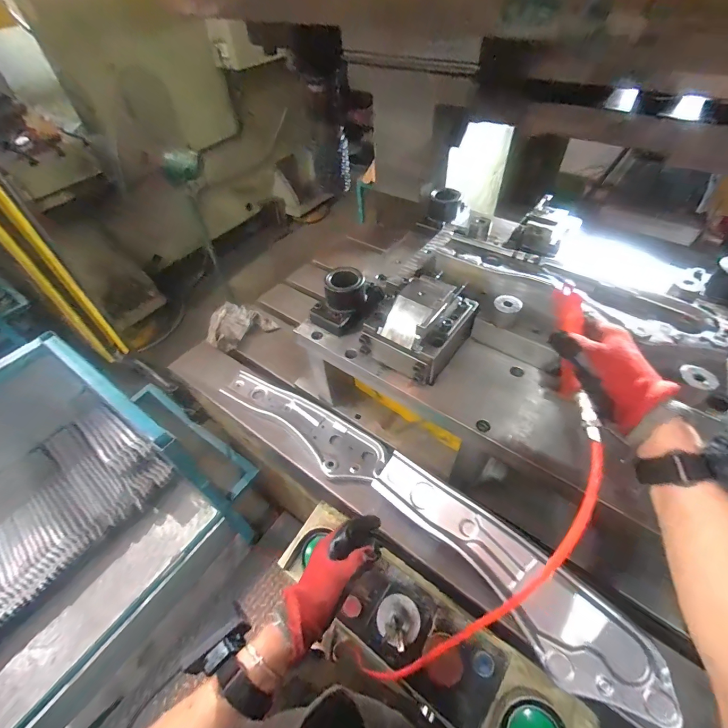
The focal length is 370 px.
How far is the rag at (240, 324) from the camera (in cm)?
97.1
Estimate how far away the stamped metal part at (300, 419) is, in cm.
78.6
